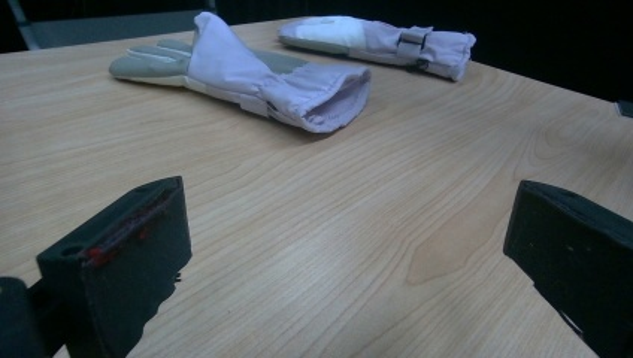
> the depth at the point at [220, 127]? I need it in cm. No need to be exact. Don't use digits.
Twenty-six centimetres.
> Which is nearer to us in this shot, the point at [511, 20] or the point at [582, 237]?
The point at [582, 237].
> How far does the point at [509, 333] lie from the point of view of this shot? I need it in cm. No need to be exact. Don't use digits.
Fourteen centimetres.
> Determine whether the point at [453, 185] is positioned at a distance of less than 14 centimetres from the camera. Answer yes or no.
No.
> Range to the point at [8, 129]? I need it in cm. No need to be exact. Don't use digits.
Twenty-four centimetres.
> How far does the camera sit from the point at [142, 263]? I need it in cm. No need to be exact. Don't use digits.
Seven centimetres.
